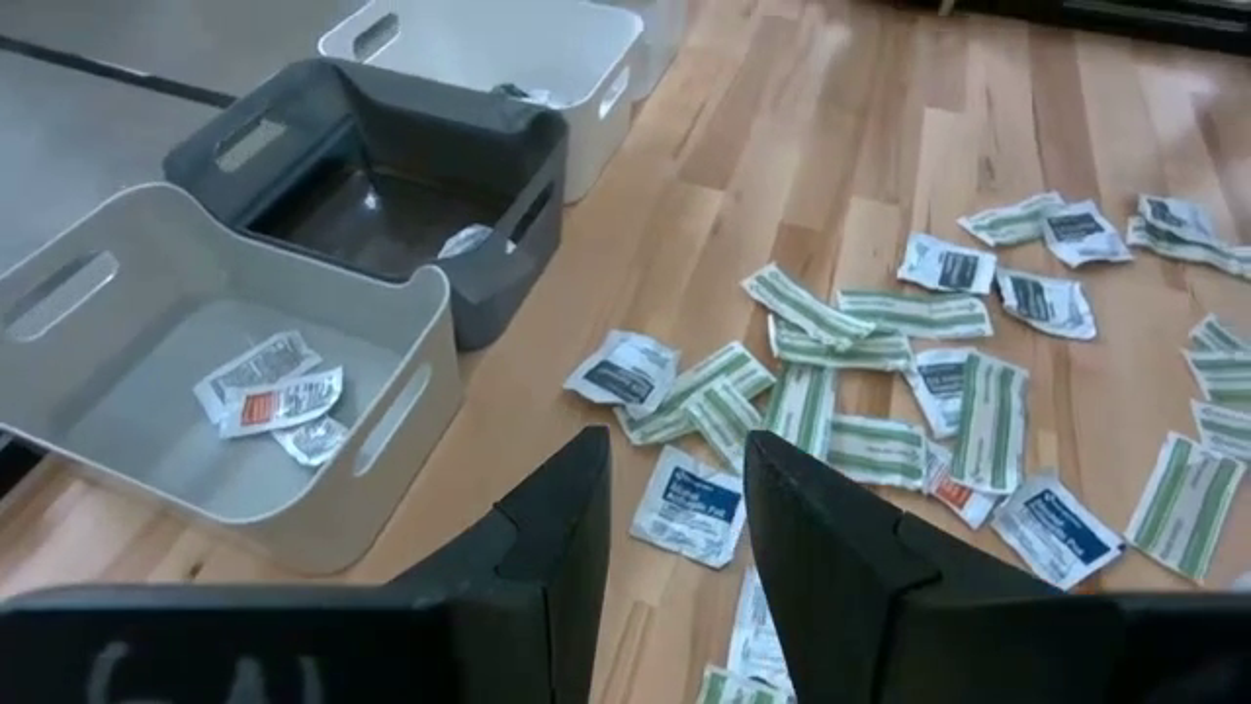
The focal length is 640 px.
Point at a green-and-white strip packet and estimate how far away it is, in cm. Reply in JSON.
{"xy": [1193, 485], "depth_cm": 32.0}
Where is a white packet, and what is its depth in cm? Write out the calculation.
Position in the image: (692, 511)
Endpoints: (677, 552), (711, 468)
Span in the image = √((711 - 677)² + (552 - 468)²) = 91 px
Actual span ≈ 4.5 cm
Depth = focal length · actual span / span in the image = 640 · 4.5 / 91 = 31.6 cm
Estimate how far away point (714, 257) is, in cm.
41.7
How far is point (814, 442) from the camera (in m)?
0.319
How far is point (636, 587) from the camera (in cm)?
28.4
